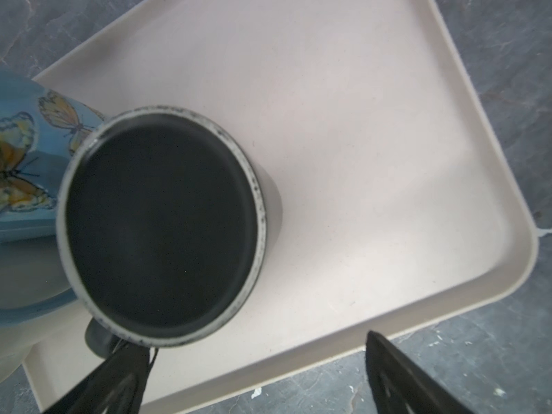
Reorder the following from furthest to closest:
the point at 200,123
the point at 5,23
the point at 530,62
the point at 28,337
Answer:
1. the point at 5,23
2. the point at 530,62
3. the point at 28,337
4. the point at 200,123

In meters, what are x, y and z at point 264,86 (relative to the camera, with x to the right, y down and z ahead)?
(-0.009, -0.082, 0.169)

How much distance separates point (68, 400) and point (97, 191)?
2.32 inches

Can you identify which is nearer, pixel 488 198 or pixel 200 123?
pixel 200 123

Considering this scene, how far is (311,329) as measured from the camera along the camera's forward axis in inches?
6.73

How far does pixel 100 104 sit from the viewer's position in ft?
0.586

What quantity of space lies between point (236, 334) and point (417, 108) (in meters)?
0.198

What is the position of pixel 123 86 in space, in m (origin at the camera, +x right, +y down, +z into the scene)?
(-0.122, -0.090, 0.177)

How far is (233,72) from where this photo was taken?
0.170 m

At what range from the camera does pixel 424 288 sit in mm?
164

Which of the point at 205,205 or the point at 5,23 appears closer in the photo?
the point at 205,205

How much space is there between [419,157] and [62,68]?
0.275 m

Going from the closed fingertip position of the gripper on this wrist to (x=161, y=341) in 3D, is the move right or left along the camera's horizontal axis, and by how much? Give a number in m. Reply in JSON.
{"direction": "left", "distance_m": 0.032}

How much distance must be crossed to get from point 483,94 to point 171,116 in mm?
194

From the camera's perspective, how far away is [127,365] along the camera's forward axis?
73 mm

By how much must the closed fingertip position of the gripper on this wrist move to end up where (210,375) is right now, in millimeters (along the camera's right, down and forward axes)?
(-44, 72, 85)

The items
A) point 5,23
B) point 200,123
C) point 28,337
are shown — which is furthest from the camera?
point 5,23

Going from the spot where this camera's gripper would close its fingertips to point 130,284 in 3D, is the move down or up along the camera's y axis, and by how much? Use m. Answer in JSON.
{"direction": "up", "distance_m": 0.026}

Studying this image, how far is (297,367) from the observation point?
162mm

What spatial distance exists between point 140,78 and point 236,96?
8.0 cm

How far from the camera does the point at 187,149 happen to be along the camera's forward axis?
0.077m

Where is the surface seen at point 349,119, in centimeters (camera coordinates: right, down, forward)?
(5.0, -5.6, 16.5)

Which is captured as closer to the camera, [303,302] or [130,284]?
[130,284]

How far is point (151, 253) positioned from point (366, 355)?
0.300 ft

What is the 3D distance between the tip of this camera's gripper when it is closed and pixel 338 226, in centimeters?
9.9

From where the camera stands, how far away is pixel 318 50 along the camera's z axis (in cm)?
16.5

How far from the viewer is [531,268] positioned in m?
0.148
